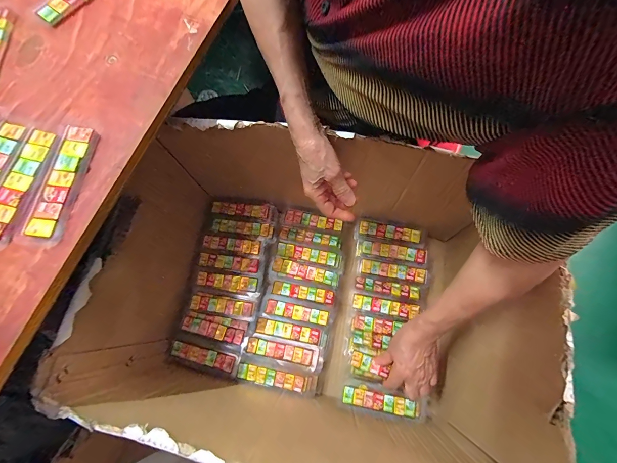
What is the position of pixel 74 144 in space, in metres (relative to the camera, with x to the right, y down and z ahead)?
(-0.242, -0.090, 0.301)

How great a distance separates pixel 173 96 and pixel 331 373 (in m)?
0.530

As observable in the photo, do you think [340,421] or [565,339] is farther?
[340,421]

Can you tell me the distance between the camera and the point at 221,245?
59.4 cm

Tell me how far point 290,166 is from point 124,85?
26.3 cm

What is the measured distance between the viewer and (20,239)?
0.913ft

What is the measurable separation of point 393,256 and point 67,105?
1.767 ft

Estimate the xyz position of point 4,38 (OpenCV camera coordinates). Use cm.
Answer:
(-37.1, -23.6, 35.5)

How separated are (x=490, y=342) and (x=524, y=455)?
130 mm

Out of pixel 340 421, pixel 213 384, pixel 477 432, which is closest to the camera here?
pixel 477 432

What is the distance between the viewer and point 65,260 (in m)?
0.275

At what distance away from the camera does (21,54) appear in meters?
0.353

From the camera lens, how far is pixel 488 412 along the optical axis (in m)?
0.390

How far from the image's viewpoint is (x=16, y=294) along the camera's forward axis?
268mm

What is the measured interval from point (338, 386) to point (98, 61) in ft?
2.033

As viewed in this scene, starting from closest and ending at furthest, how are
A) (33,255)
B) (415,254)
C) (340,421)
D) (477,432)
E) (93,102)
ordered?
1. (33,255)
2. (93,102)
3. (477,432)
4. (340,421)
5. (415,254)

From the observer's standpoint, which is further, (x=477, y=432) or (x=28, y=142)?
(x=477, y=432)

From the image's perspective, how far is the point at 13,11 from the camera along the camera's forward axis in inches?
14.50

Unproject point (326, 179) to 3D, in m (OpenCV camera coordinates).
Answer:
(0.022, -0.063, 0.351)

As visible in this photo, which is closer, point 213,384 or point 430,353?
point 430,353

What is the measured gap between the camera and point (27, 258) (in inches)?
10.90

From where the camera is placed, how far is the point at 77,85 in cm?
33.5

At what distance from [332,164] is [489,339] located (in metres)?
0.335
